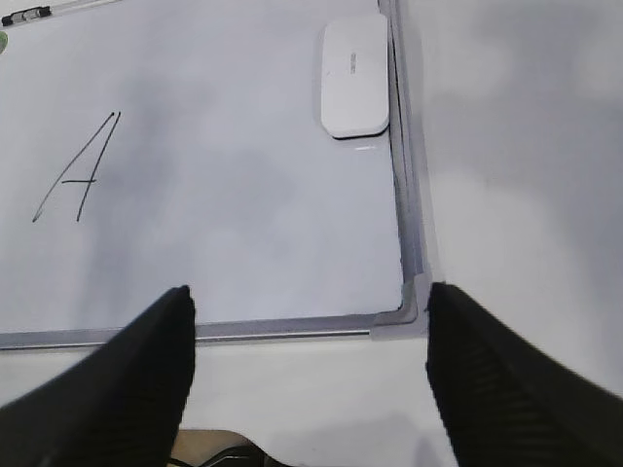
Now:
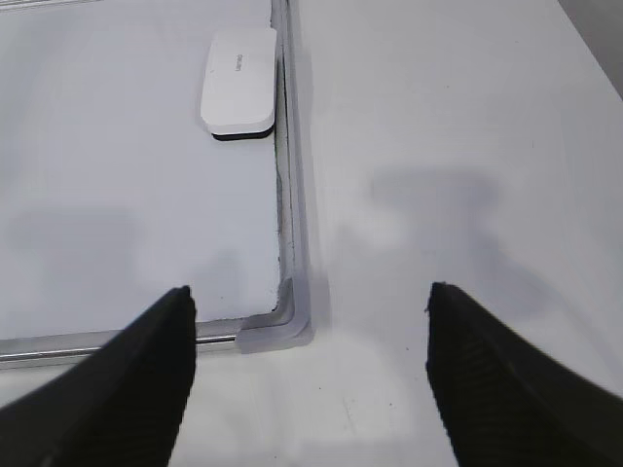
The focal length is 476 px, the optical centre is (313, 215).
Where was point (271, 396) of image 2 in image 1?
[401, 379]
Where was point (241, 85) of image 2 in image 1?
[356, 87]
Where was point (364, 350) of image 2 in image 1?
hidden
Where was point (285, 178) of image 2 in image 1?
[402, 180]
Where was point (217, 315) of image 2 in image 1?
[351, 310]
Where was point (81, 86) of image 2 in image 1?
[210, 86]
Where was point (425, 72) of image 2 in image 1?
[543, 47]
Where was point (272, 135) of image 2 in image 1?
[386, 133]
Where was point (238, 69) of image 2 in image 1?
[352, 71]
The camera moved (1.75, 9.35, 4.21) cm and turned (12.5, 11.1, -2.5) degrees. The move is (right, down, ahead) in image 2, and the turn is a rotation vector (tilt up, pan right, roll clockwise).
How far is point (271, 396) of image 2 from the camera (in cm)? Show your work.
Same point in image 1: (401, 379)
Lens distortion: small
With the camera's turn undone = (401, 379) rotated by (-12.5, -11.1, 2.5) degrees = (302, 505)
Shift in y = 505 − 396 = 109 px
Pixels from centre = 505 − 215 = 290 px
Depth = (focal length × move down − pixels from centre × move ahead) / shift = (476 × 9.35 − 290 × 4.21) / 109 = (4450.6 − 1220.9) / 109 = 3229.7 / 109 = 29.6 cm
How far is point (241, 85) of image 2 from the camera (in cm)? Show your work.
Same point in image 1: (356, 87)
Lens distortion: small
With the camera's turn undone = (356, 87) rotated by (-12.5, -11.1, 2.5) degrees = (266, 194)
Shift in y = 194 − 85 = 109 px
Pixels from centre = 194 − 215 = -21 px
Depth = (focal length × move down − pixels from centre × move ahead) / shift = (476 × 9.35 − (-21) × 4.21) / 109 = (4450.6 − (-88.41)) / 109 = 4539.01 / 109 = 41.6 cm
